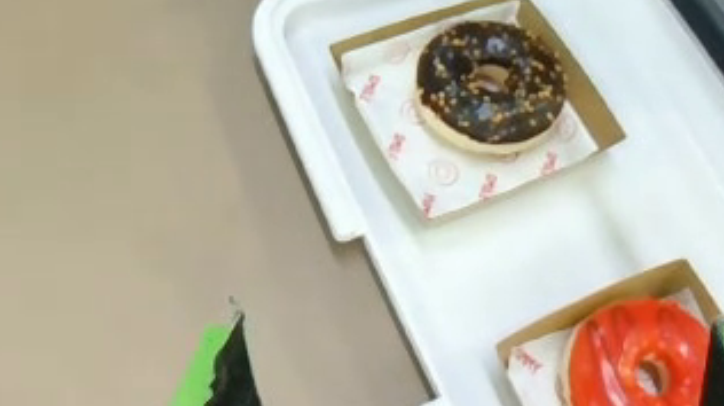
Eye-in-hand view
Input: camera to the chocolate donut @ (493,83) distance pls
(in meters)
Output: Roughly 0.51 m
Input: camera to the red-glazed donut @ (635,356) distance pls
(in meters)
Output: Roughly 0.42 m
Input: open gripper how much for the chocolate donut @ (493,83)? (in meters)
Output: Roughly 0.09 m
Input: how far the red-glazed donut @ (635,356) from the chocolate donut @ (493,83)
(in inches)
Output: Roughly 7 in
